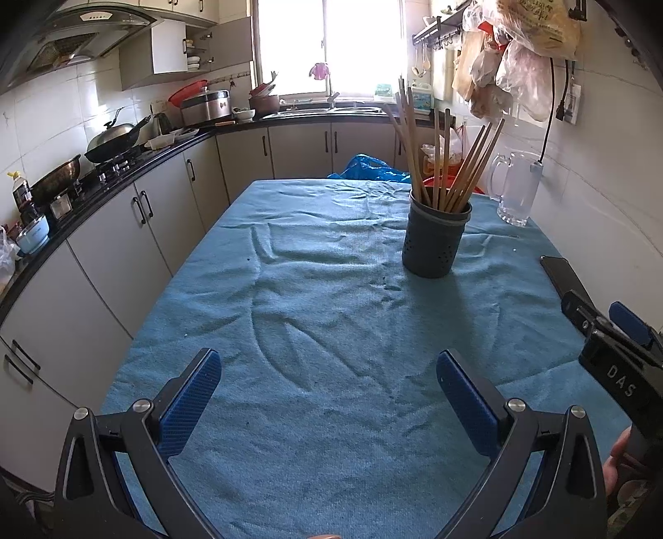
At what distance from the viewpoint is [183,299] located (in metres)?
0.30

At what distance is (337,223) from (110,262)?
85.5cm

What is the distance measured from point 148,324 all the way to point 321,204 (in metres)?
0.37

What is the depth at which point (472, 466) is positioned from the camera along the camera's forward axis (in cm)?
14.7

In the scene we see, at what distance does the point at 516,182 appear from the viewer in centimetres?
40.4

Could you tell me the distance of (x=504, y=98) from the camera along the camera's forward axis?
23.33 inches

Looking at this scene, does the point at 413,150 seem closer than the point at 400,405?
No

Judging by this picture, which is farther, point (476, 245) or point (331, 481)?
point (476, 245)

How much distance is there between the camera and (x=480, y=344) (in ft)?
0.80

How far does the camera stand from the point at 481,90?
676 mm

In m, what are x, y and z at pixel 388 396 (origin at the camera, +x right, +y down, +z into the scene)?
(0.054, 0.110, 0.211)

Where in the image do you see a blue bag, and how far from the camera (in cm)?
(369, 170), 87.7 cm

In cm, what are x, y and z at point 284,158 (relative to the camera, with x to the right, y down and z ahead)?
(-27.0, -71.0, 140.6)

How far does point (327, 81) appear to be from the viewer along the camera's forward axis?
1.53m

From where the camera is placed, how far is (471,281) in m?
0.32

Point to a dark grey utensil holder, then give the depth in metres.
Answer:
(433, 239), 0.287 metres

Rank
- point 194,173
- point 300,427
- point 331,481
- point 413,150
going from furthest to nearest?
point 194,173, point 413,150, point 300,427, point 331,481

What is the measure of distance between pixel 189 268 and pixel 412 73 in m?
1.87

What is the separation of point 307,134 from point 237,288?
4.213 ft
